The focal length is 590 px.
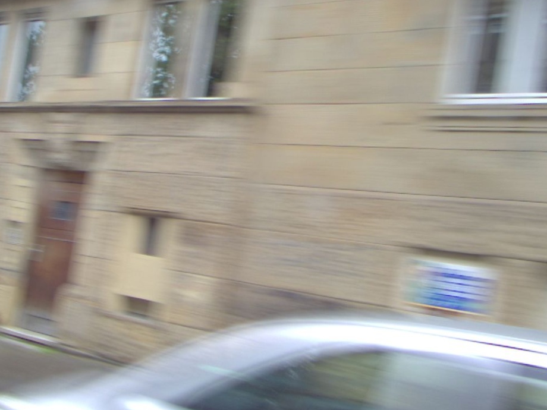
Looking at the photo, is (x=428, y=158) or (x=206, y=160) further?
(x=206, y=160)

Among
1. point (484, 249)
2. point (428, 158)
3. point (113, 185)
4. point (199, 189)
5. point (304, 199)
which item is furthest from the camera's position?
point (113, 185)

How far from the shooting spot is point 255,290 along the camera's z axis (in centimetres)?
675

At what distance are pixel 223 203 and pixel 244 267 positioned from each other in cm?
77

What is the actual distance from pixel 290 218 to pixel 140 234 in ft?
6.86

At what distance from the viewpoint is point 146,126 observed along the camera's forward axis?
7706 millimetres

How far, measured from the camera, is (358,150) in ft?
21.8

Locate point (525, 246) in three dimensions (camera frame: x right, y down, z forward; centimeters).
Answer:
(232, 39, 573)

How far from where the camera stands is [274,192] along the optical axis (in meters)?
6.90

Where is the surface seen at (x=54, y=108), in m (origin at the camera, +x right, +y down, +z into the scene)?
(-3.19, -1.36, 8.44)

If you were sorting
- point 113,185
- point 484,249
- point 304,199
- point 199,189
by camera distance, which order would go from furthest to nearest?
point 113,185
point 199,189
point 304,199
point 484,249

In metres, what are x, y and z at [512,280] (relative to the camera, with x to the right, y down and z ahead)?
(2.20, 0.68, 5.69)

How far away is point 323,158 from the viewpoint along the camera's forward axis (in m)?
6.81

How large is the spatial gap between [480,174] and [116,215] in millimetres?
4388

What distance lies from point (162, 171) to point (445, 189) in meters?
3.38

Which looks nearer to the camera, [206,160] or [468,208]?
[468,208]

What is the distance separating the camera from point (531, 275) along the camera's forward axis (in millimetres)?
5643

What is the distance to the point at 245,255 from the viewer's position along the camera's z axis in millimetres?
6898

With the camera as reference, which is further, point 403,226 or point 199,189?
point 199,189

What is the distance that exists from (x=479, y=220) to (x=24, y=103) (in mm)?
6565

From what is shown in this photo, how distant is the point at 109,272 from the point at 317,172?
2994 mm

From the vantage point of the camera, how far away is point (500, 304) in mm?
5711

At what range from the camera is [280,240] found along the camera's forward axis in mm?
6729
